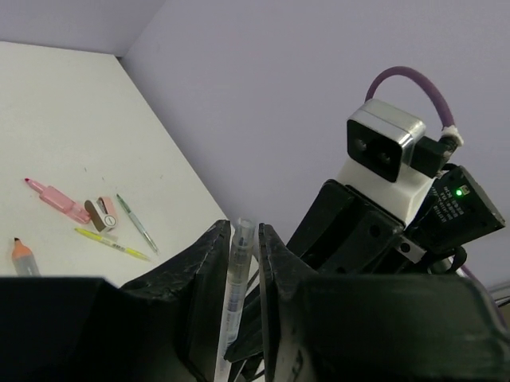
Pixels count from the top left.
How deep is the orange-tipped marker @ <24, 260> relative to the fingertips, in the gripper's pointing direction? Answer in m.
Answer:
0.116 m.
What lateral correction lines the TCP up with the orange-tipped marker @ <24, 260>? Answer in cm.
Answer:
31.5 cm left.
